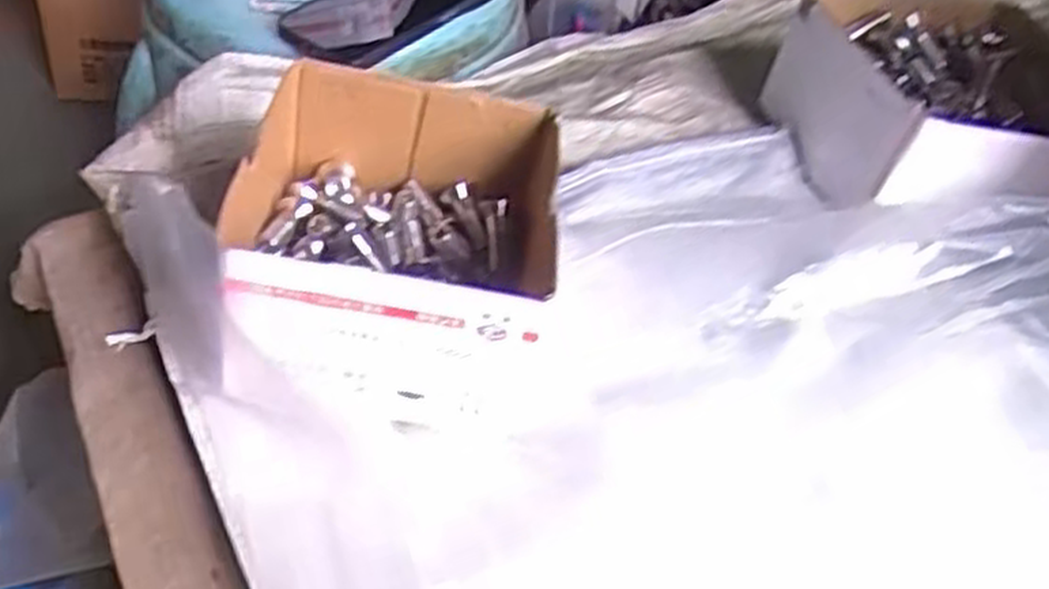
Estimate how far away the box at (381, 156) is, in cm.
44.3
